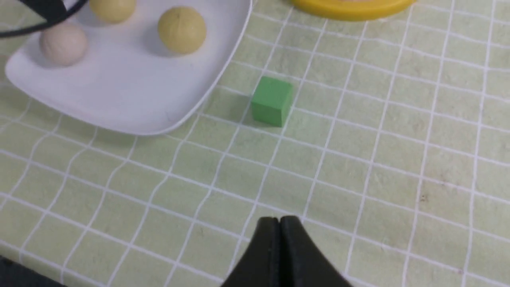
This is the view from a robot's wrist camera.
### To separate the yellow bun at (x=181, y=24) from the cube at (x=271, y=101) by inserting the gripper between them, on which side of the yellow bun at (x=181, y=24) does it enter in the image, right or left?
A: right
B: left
A

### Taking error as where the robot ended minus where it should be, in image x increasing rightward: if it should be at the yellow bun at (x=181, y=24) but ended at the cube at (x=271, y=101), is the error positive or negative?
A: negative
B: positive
B

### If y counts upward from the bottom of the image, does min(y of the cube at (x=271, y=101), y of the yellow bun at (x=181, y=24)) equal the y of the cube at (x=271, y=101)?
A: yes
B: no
A

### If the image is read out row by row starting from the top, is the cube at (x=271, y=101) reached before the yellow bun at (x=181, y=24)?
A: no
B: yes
A

